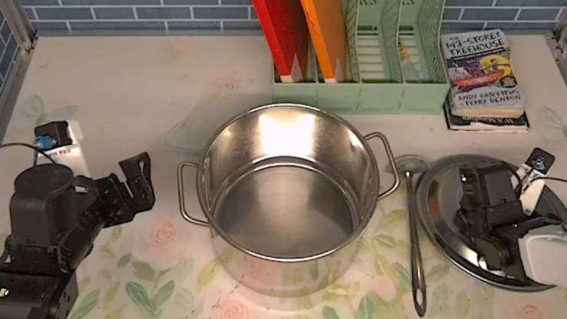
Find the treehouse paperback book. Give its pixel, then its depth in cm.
(483, 84), 108.9 cm
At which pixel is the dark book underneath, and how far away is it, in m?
(520, 120), 1.068 m
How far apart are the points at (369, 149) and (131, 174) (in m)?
0.353
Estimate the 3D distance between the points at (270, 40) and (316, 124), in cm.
20.9
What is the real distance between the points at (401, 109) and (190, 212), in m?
0.485
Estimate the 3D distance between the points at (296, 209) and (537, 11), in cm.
69.8
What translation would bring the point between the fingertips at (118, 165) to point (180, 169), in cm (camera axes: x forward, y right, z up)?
3.9, 7.9, -1.2
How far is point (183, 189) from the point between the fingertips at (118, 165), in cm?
9.6
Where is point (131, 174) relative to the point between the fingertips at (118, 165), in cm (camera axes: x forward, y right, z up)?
-8.8, 4.0, 0.1
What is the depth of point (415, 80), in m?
1.140
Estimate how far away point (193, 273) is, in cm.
89.7
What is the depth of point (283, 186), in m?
0.966
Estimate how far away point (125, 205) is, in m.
0.682
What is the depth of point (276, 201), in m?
0.986
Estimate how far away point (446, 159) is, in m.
1.024
